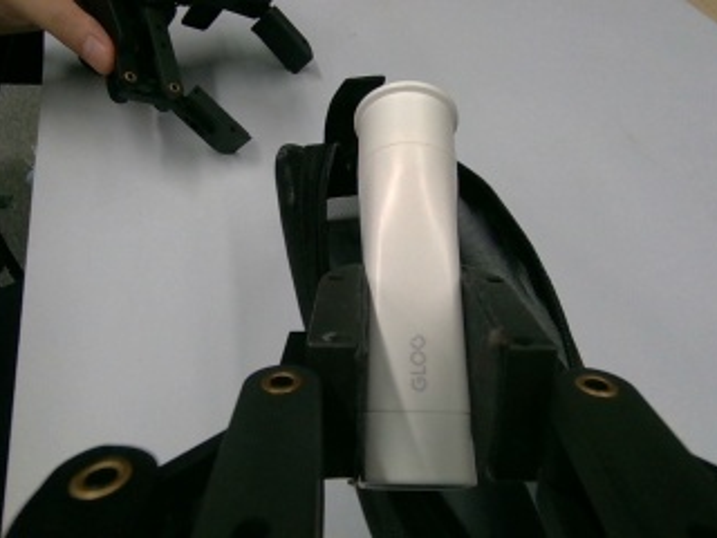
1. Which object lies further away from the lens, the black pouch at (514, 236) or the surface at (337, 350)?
The black pouch at (514, 236)
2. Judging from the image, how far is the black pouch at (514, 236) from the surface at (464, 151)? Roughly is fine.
154 mm
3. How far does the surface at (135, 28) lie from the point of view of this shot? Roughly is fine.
254 mm
